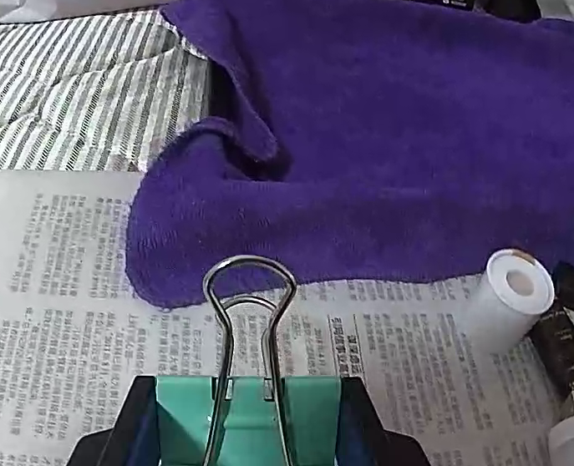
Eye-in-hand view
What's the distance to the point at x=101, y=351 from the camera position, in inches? Somewhere near 6.6 inches.
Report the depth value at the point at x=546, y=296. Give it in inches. 6.9 inches, roughly.
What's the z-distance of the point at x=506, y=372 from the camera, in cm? Around 18.3 centimeters.
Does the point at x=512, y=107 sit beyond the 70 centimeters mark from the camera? No.
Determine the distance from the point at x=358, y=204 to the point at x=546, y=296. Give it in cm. Roughly 8.0 centimeters in a straight line.
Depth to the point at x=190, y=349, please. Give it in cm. It's 17.3 centimeters away.
